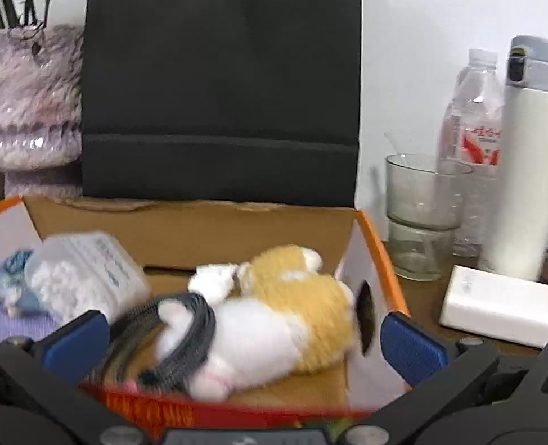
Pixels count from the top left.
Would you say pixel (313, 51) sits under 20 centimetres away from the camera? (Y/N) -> N
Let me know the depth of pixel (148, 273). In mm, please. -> Roughly 377 millimetres from the viewpoint.
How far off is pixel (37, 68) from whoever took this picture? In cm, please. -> About 34.0 centimetres from the camera.
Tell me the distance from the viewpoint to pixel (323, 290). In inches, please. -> Somewhere near 9.7 inches.
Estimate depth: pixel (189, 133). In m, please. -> 0.358 metres or so.
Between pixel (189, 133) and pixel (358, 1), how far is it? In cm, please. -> That's roughly 18.4 centimetres.
